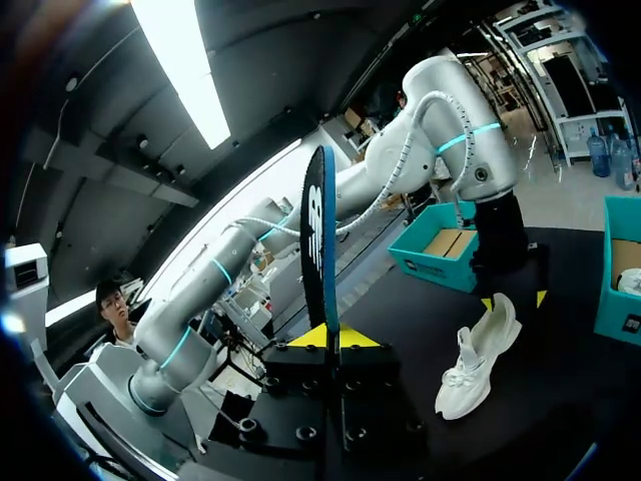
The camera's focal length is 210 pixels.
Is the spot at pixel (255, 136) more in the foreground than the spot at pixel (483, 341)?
no
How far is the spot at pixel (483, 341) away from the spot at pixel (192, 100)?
Looks like 6.8 feet.
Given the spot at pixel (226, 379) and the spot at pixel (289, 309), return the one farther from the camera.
It would be the spot at pixel (226, 379).
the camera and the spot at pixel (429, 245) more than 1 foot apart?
yes
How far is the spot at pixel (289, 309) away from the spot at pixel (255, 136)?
That's roughly 14.7 feet.
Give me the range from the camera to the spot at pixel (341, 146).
I'd say 15.9 feet.
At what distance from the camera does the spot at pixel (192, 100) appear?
3.4 feet.
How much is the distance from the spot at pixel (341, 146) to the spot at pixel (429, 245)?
15.4 feet
